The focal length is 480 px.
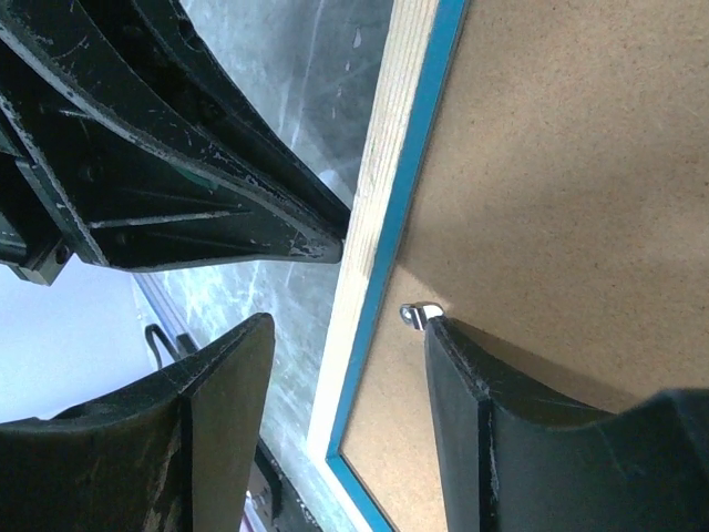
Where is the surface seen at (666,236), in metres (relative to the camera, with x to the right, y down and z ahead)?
(0.066, -0.006, 0.099)

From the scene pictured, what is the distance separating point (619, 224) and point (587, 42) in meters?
0.040

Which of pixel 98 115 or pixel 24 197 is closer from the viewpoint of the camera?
pixel 98 115

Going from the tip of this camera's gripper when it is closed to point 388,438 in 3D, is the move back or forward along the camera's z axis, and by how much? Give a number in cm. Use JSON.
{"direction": "forward", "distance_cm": 5.3}

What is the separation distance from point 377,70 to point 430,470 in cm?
14.8

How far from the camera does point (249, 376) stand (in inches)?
4.62

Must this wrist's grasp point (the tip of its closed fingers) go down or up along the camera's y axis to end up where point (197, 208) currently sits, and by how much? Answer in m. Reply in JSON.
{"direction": "up", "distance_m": 0.036}

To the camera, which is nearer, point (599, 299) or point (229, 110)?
point (599, 299)

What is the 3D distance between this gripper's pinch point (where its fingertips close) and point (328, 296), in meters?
0.080

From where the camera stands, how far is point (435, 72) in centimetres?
12.6

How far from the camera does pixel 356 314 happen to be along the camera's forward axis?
0.175 meters

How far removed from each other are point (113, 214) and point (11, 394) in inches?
25.51

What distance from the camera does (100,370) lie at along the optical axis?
0.717 m

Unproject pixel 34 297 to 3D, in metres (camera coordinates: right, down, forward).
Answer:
(-0.389, 0.038, 0.593)

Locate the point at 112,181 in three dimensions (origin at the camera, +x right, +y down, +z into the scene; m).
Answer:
(-0.076, -0.026, 0.151)

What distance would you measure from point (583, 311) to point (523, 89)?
0.189ft

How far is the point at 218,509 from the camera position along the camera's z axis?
9.5 centimetres

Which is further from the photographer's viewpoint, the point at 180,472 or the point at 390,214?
the point at 390,214

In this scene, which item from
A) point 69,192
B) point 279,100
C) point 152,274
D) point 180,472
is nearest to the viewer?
point 180,472

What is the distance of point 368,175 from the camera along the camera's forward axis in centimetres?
14.6

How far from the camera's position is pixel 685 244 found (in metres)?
0.096

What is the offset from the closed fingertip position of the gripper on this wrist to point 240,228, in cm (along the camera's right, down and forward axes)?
(-3.7, -3.1, 1.4)

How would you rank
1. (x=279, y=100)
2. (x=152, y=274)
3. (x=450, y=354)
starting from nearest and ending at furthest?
(x=450, y=354)
(x=279, y=100)
(x=152, y=274)

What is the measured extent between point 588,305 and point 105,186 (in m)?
0.144

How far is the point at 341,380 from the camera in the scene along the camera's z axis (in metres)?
0.201

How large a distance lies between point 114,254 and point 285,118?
93 millimetres

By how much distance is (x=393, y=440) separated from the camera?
19.9cm
